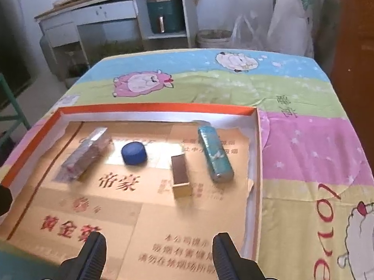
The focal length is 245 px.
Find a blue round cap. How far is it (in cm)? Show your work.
Pixel: (133, 154)
Edges: (130, 142), (138, 166)
Apparent size = sqrt((138 - 130)^2 + (166 - 142)^2) = 25 px
Real size: about 3.1 cm
Distance = focal length * real size / apparent size = 245 * 3.1 / 25 = 30.4 cm
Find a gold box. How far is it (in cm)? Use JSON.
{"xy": [180, 177], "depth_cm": 23.5}
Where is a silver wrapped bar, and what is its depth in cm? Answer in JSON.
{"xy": [83, 159], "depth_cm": 28.5}
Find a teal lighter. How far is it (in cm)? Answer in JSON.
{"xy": [215, 153], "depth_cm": 25.9}
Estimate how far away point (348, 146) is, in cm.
25.1
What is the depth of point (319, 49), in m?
1.078
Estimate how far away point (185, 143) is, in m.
0.297
